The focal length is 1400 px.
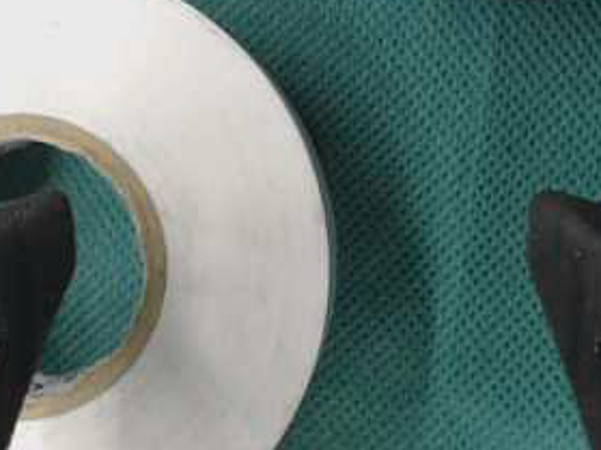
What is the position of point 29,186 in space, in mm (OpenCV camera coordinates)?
(-35, -5, 182)

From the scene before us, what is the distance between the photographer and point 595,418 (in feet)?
0.44

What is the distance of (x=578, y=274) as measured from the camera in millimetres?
135

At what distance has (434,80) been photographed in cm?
18.0

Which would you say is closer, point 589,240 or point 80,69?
point 589,240

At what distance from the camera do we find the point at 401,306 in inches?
7.16

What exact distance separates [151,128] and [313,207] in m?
0.02

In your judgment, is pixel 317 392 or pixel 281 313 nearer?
pixel 281 313

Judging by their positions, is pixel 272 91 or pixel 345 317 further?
pixel 345 317

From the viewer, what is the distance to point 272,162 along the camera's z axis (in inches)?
6.35

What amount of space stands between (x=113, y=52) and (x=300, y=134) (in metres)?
0.02

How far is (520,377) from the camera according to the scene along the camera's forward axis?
18.2 centimetres

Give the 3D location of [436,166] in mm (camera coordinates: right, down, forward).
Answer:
(18, -8, 180)

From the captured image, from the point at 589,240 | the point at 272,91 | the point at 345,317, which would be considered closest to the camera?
the point at 589,240

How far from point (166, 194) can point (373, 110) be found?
32 mm

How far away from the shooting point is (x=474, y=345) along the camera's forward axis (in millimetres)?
182

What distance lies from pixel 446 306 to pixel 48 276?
0.185ft

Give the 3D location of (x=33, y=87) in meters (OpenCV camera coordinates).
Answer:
(-0.031, -0.016, 0.163)

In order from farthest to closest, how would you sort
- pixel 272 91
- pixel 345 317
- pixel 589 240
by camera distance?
pixel 345 317 > pixel 272 91 > pixel 589 240

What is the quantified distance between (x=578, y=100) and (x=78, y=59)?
64 mm

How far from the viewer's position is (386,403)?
0.18 meters

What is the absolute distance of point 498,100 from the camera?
0.18 m
